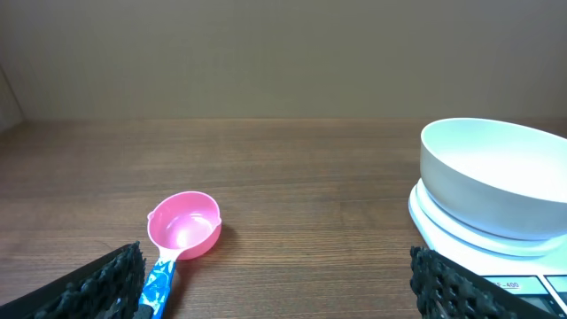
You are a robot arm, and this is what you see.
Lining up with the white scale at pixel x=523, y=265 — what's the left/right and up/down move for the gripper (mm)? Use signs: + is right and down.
(224, 133)
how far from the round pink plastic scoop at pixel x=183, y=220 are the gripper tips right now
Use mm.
265
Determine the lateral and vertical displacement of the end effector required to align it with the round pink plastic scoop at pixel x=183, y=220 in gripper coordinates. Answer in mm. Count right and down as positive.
(-116, 135)
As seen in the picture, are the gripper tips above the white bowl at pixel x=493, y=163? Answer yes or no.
no
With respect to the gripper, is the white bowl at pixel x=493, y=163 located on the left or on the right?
right
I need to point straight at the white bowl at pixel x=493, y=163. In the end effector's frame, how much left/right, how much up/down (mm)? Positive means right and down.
(262, 88)
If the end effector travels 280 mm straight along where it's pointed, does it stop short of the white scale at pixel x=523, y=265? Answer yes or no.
no
